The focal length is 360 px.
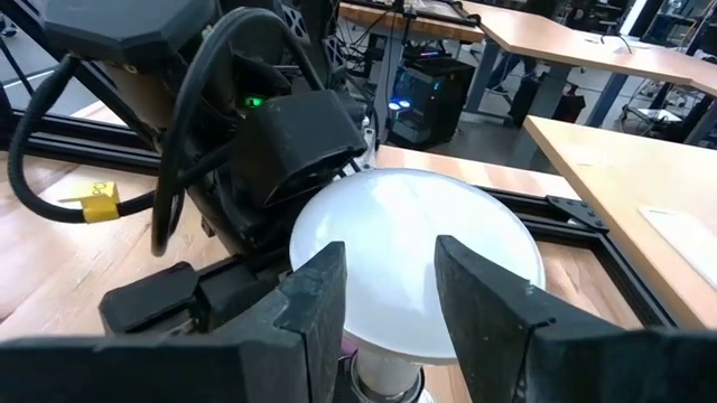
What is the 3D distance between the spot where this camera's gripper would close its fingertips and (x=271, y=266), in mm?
79

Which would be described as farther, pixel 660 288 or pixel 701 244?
pixel 701 244

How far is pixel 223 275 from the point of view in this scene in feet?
0.510

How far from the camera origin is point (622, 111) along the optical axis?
2.597 meters

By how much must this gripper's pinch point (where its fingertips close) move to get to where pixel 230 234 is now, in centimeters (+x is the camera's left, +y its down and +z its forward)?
(7.1, -0.3, 6.2)

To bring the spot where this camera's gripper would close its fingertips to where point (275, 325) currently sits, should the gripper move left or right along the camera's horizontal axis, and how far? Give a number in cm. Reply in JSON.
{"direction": "left", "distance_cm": 2.4}

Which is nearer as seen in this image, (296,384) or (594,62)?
(296,384)

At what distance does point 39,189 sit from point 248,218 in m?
0.318

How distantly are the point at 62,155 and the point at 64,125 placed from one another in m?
0.062

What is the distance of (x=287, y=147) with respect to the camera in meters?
0.146

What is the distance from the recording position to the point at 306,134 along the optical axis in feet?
0.492

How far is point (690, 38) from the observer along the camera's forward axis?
2442 mm

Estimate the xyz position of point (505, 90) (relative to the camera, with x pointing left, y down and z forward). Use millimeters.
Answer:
(-1098, -836, 2674)

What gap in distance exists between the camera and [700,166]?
0.732 m

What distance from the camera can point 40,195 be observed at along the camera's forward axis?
1.126 feet

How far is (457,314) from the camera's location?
0.288 feet

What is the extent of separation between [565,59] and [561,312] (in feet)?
5.730

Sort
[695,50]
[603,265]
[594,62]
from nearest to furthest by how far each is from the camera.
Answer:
[603,265], [594,62], [695,50]

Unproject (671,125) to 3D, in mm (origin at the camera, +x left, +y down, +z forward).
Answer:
(-2035, -498, 2324)

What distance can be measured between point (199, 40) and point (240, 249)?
0.098 meters

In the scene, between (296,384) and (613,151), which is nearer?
(296,384)

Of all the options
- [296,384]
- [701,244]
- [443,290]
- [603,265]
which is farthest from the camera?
[701,244]

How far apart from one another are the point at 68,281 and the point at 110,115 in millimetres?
296

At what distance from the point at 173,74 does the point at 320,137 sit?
0.073 metres

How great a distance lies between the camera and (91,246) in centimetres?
30.6

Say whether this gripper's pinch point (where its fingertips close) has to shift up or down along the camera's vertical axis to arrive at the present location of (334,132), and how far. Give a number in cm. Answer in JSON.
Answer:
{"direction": "up", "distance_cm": 4.9}

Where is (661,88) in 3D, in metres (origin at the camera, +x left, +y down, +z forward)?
(-2.189, -0.819, 2.583)
